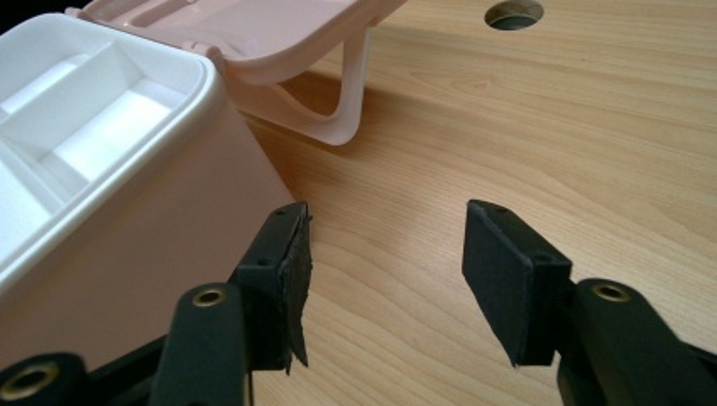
Operator: Of the two, point (662, 273) and point (574, 335), which one is farther back?
Robot: Point (662, 273).
Operator: Which sits closer to the camera, point (362, 21) or point (249, 320), in this frame?
Robot: Point (249, 320).
Operator: I want the one farther from the camera, point (291, 41) or point (22, 298).
Robot: Point (291, 41).
